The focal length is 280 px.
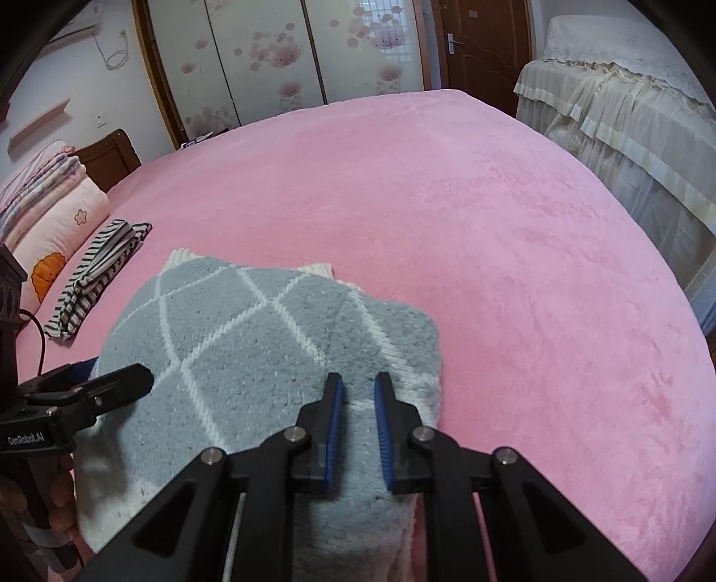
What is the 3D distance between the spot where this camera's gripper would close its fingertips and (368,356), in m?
0.015

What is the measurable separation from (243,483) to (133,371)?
10.0cm

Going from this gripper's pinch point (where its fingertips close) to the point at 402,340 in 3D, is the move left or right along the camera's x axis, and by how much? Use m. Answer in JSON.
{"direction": "right", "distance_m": 0.020}

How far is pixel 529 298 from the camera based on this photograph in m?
0.167

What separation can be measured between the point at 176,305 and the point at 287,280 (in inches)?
3.16

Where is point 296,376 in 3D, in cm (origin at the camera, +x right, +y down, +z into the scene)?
(-2.9, 3.1, 12.0)

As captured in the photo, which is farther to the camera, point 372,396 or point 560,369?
point 560,369

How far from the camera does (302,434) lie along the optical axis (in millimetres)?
77

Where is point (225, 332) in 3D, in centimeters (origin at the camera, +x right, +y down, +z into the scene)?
(-7.4, 1.3, 13.7)

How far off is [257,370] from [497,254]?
0.631 ft

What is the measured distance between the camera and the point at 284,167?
1.402 feet

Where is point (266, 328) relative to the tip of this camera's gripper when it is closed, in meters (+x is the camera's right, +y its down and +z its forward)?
(-0.051, -0.026, 0.010)

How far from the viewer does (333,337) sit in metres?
0.134

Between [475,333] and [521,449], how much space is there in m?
0.077

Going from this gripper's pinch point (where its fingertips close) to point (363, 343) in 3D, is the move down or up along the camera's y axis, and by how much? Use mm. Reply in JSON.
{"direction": "up", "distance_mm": 20}

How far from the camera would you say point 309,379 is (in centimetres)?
11.9

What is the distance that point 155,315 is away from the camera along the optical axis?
0.149 meters

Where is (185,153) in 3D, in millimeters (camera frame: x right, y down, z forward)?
(-915, -820, 1045)

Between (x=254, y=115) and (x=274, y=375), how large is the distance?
2.221m

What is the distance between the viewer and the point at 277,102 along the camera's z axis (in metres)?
1.499

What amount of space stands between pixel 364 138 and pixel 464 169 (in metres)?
0.262

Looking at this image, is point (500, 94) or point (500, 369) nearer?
point (500, 369)

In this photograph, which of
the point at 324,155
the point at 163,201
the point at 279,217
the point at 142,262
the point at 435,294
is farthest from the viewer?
the point at 163,201

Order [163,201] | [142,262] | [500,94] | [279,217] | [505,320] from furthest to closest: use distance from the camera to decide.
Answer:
1. [500,94]
2. [163,201]
3. [142,262]
4. [279,217]
5. [505,320]

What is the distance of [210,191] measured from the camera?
44.5 cm

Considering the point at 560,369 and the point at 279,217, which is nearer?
the point at 560,369

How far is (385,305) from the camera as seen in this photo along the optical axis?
0.146 metres
